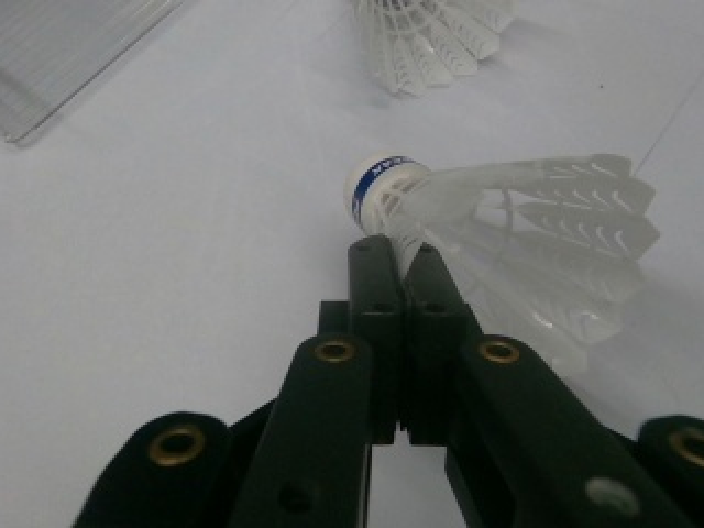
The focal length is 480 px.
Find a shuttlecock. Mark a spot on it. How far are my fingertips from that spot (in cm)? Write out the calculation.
Where the fingertips would meet: pixel (388, 291), depth ≈ 11.2 cm
Shuttlecock: pixel (432, 38), depth ≈ 21.1 cm
Forward = object depth − fingertip depth = 21.1 − 11.2 = 9.9 cm
Right of the fingertips ≈ 2.7 cm
Down from the fingertips ≈ -10.6 cm
Distance = √(forward² + right² + down²) = √(9.9² + 2.7² + (-10.6)²) = 14.8 cm
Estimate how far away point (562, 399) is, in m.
0.062
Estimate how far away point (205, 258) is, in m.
0.183
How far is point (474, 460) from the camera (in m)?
0.069
